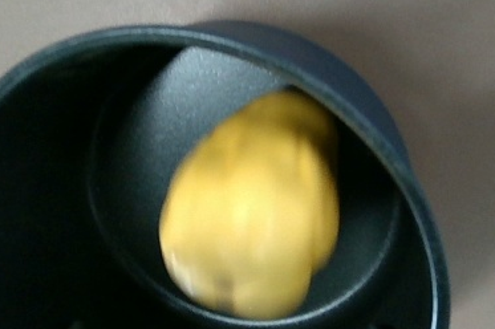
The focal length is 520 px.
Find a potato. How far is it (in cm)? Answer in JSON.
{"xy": [250, 214], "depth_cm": 16.4}
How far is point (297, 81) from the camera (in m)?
0.14
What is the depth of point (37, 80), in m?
0.16
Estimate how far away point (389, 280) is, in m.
0.22
